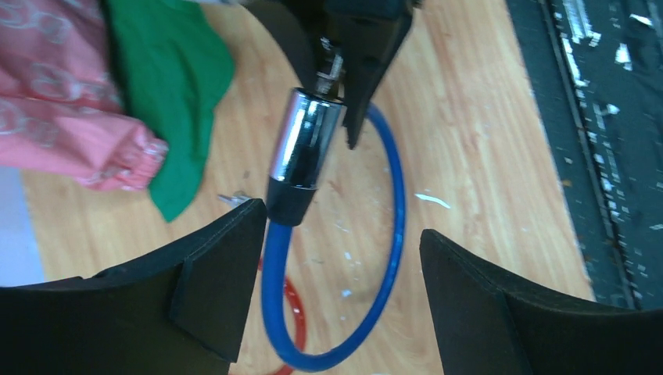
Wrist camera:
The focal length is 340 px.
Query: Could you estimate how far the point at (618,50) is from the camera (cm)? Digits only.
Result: 27.9
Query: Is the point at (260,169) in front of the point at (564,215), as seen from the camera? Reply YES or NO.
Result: NO.
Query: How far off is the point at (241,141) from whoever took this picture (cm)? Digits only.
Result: 39.7
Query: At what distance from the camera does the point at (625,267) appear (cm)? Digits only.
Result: 28.7
